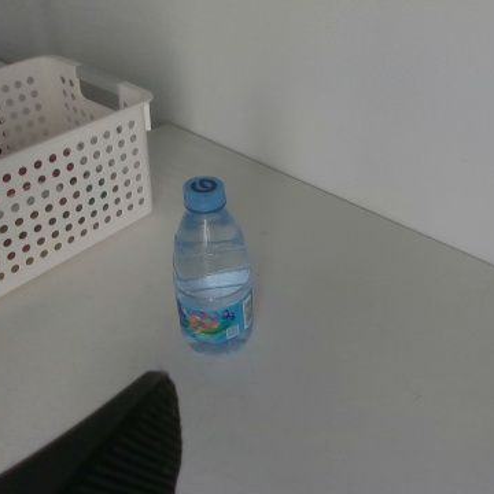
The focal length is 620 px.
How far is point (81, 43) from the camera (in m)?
0.917
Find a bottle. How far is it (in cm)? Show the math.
Position in the image: (213, 261)
Opposite edges: (173, 265), (250, 265)
Size in the image = 250 - 173 = 77 px
Physical size ≈ 6.3 cm
Distance from the camera = focal length · physical size / size in the image = 620 · 6.3 / 77 = 50.7 cm
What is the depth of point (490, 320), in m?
0.612
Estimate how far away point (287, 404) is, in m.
0.521
